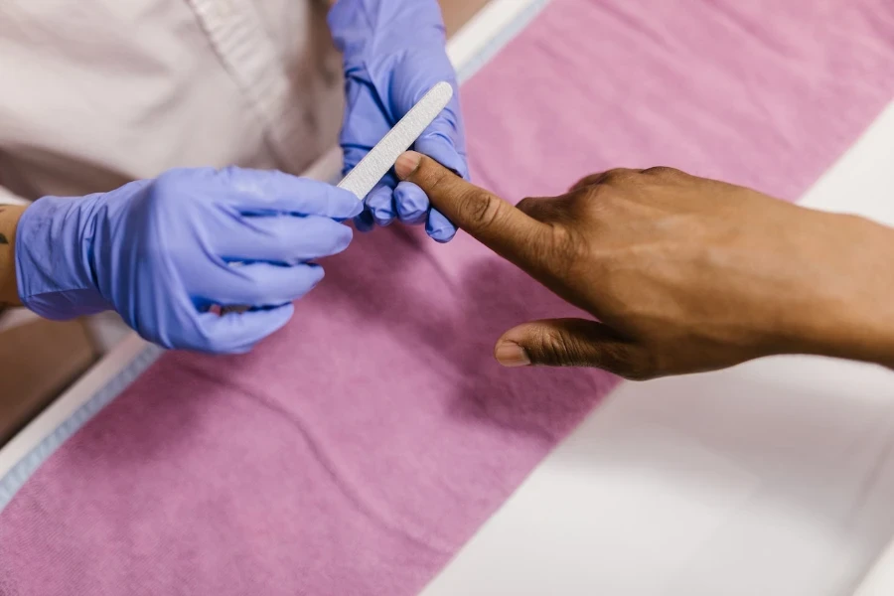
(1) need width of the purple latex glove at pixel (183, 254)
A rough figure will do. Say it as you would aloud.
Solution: three inches
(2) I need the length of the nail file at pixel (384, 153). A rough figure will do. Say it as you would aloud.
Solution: seven inches
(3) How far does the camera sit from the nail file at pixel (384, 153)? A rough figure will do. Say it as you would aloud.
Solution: seventeen inches
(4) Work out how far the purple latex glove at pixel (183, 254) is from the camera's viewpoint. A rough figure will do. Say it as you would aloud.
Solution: fifteen inches
